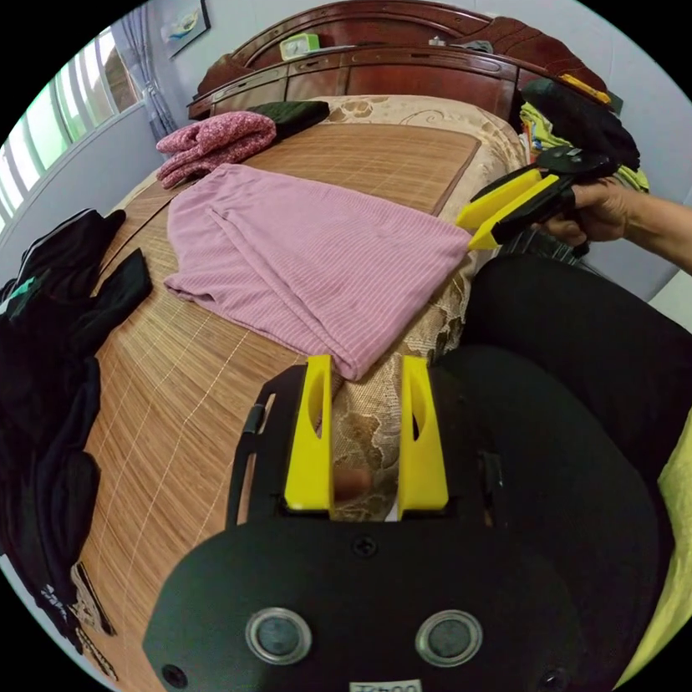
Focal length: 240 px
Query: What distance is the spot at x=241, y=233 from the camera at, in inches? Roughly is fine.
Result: Approximately 15 in
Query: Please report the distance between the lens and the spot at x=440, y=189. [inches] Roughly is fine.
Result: Approximately 16 in
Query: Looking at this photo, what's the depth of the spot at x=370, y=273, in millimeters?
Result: Approximately 279 mm
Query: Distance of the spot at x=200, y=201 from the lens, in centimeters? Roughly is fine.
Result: Approximately 51 cm
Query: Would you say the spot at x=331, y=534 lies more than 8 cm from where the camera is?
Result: No
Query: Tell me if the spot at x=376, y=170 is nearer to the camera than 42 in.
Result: Yes
